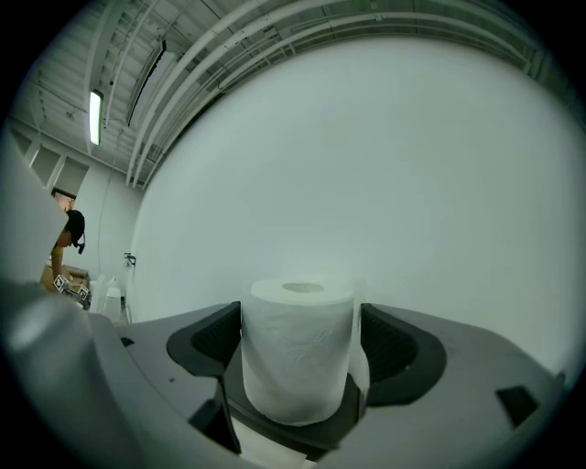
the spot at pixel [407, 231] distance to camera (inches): 5
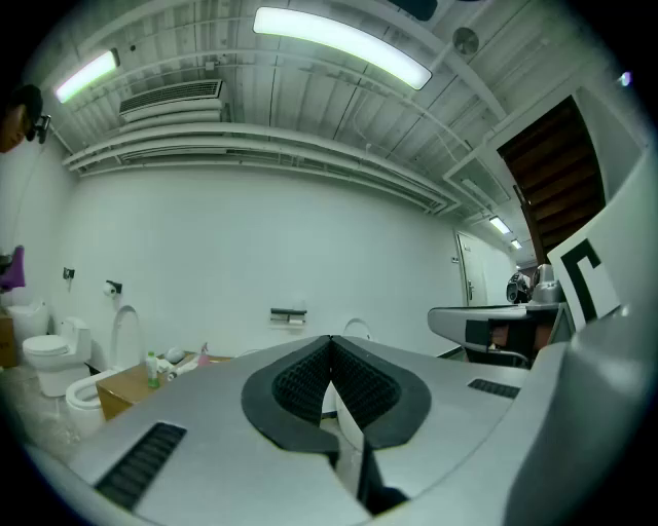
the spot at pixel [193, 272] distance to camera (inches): 45
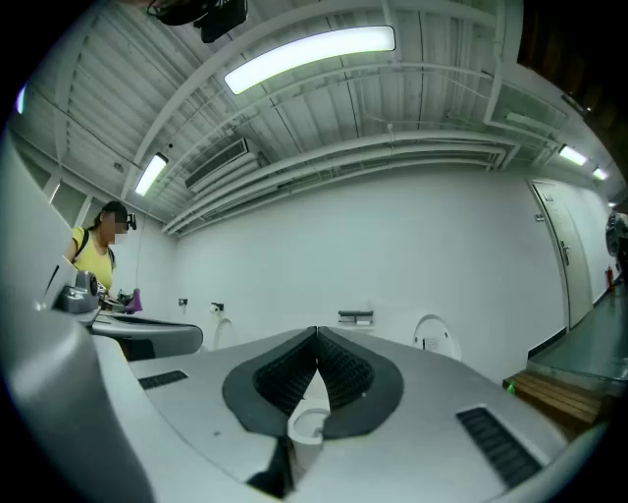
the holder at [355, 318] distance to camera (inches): 48
